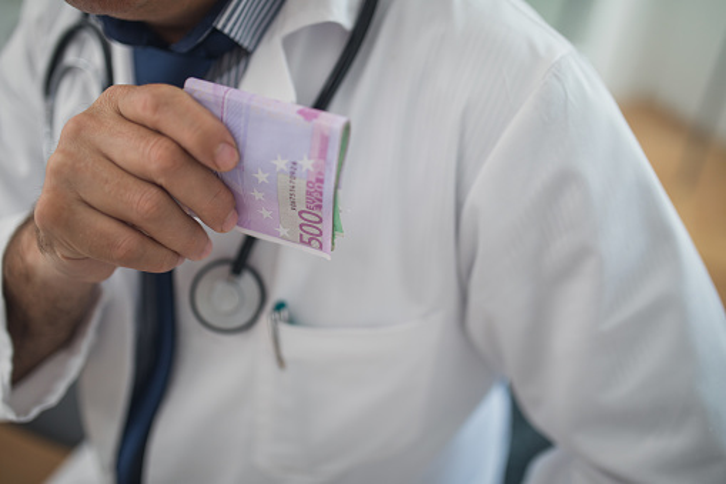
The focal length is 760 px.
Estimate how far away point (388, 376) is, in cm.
53.2
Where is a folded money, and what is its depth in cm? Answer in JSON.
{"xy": [281, 166], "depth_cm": 37.7}
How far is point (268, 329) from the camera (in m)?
0.520
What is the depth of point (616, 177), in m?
0.464
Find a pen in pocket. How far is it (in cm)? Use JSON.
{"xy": [274, 329], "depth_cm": 51.1}
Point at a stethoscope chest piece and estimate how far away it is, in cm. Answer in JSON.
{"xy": [227, 297], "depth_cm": 51.7}
